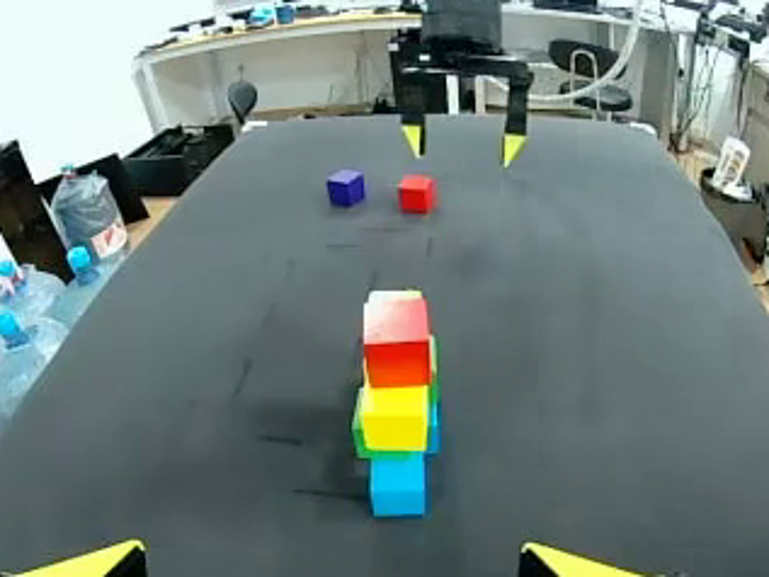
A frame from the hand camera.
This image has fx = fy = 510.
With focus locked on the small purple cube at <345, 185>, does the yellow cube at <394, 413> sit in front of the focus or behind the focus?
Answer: In front of the focus
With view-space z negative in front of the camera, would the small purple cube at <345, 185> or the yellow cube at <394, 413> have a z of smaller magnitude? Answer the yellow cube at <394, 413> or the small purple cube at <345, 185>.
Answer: The yellow cube
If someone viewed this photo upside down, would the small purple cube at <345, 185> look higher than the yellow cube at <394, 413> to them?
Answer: No
